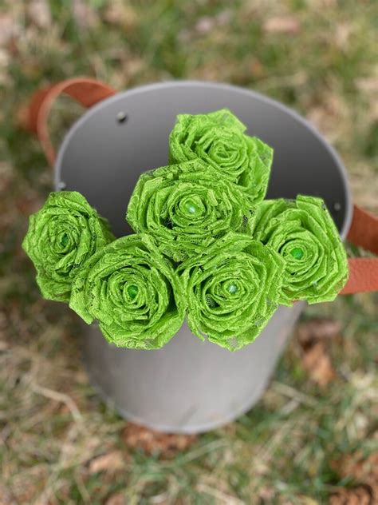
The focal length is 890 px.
Which of the flower bouquet near 190,246 and the gray bucket near 108,187 is at the greater distance from the camera? Reply in plain English.
=> Farther: the gray bucket
Please check if the rolled fabric rose near 187,208's width goes beyond 5.7 inches. Yes or no?
=> no
Quick check: width of the flower bouquet near 190,246 (inches)? Reply in plain English.
=> Looks like 6.8 inches.
Please work out how wide the gray bucket near 108,187 is. Report lengths in inches. Reply in plain English.
=> That'd be about 8.5 inches.
